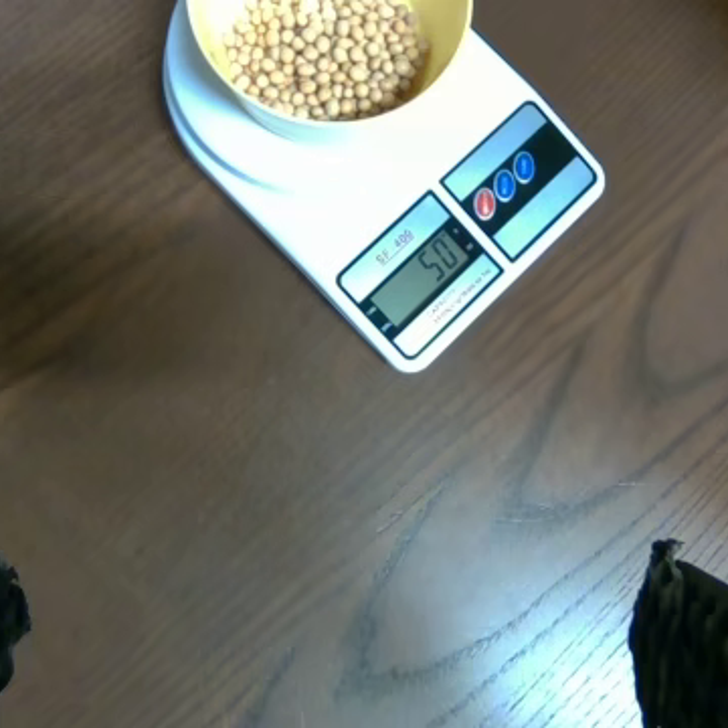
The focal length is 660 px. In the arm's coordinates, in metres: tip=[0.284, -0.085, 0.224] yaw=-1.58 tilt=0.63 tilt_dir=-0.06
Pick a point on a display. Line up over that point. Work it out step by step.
Display: pixel (437, 261)
Where the gripper would land: (311, 513)
Error right in the picture ~ 0.061 m
Error up in the picture ~ 0.124 m
Picture right, in the arm's axes = (cos(yaw), sin(yaw)) = (cos(-1.58), sin(-1.58)) = (-0.009, -1.000)
Picture up, in the arm's axes = (-sin(yaw), cos(yaw)) = (1.000, -0.009)
Move = error right * picture right + error up * picture up = 0.061 * (-0.009, -1.000) + 0.124 * (1.000, -0.009) = (0.123, -0.062) m
Goal = tip + move = (0.284, -0.085) + (0.123, -0.062) = (0.407, -0.147) m
Distance to move = sqrt(0.123**2 + (-0.062)**2) = 0.138 m
Lined up before the move (within 0.02 m)? 0.138 >= 0.02, so no
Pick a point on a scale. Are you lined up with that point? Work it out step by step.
Scale: pixel (415, 215)
Where the gripper would land: (311, 513)
Error right in the picture ~ 0.050 m
Error up in the picture ~ 0.146 m
Picture right, in the arm's axes = (cos(yaw), sin(yaw)) = (cos(-1.58), sin(-1.58)) = (-0.009, -1.000)
Picture up, in the arm's axes = (-sin(yaw), cos(yaw)) = (1.000, -0.009)
Move = error right * picture right + error up * picture up = 0.050 * (-0.009, -1.000) + 0.146 * (1.000, -0.009) = (0.146, -0.051) m
Goal = tip + move = (0.284, -0.085) + (0.146, -0.051) = (0.430, -0.136) m
Distance to move = sqrt(0.146**2 + (-0.051)**2) = 0.155 m
Lined up (within 0.02 m)? 0.155 >= 0.02, so no
